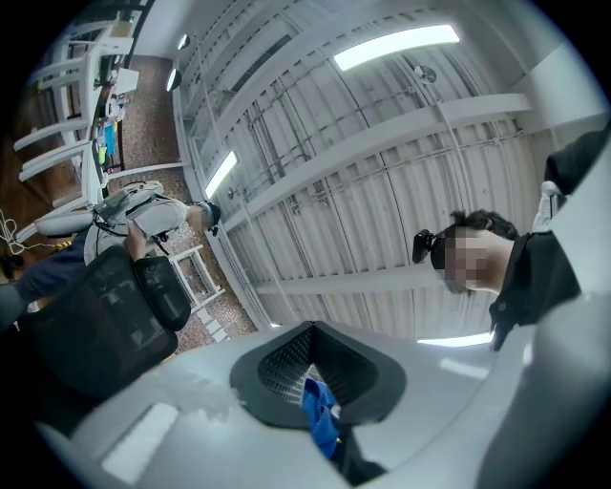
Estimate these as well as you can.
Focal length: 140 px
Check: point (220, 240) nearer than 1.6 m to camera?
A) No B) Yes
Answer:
A) No
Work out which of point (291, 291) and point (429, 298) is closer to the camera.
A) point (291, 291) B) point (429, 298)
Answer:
B) point (429, 298)
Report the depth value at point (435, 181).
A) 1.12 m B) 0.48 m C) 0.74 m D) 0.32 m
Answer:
A) 1.12 m
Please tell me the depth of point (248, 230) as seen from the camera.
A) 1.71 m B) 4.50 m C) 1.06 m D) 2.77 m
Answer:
D) 2.77 m
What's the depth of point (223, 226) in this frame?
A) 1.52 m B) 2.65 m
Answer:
B) 2.65 m
